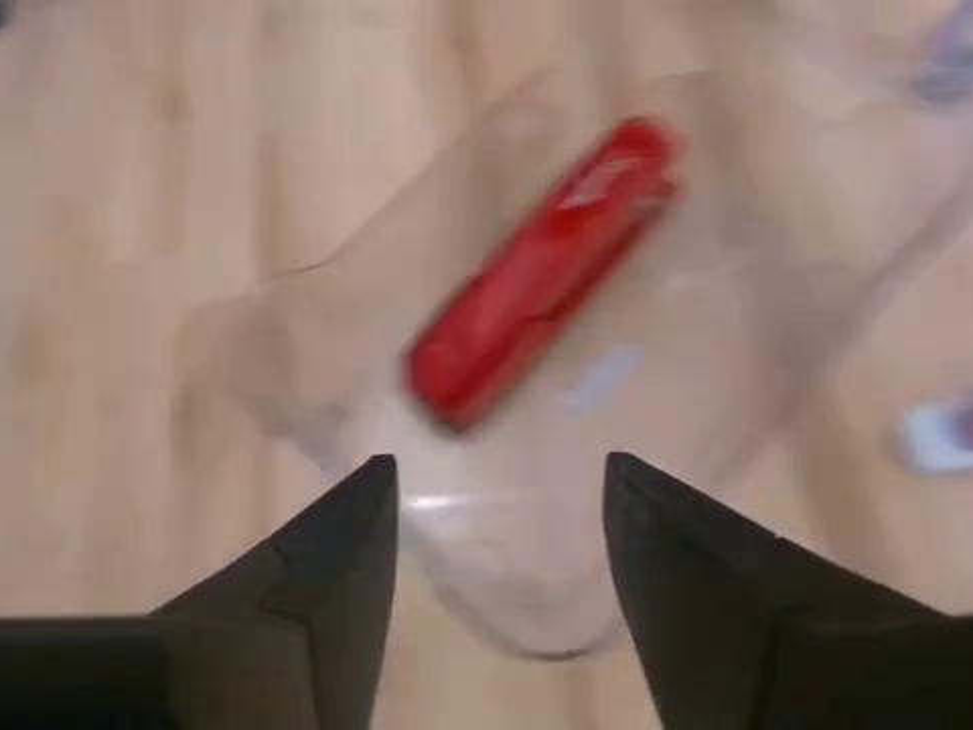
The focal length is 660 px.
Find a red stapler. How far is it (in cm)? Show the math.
Pixel: (497, 325)
Edge pixels: (424, 406), (669, 134)
Size in the image = √((669 − 424)² + (406 − 134)²) = 366 px
Actual size ≈ 16.9 cm
Distance = focal length × actual size ÷ size in the image = 660 × 16.9 ÷ 366 = 30.5 cm
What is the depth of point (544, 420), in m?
0.323
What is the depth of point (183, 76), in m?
0.420
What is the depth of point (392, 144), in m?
0.387
